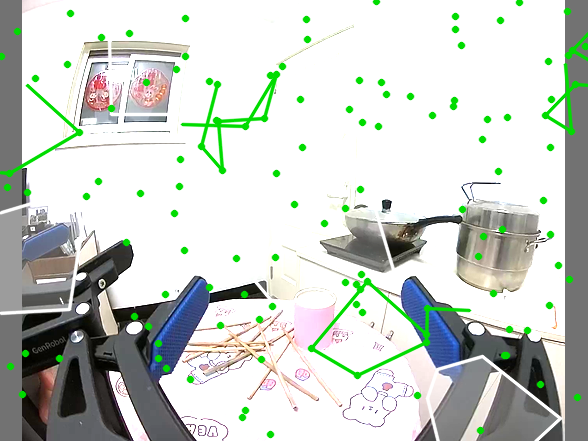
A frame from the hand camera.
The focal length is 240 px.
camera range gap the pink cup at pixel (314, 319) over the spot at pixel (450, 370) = 36cm
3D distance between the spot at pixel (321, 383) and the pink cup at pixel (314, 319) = 12cm
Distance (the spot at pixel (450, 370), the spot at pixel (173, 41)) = 208cm
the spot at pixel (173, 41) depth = 126cm
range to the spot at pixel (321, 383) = 34cm
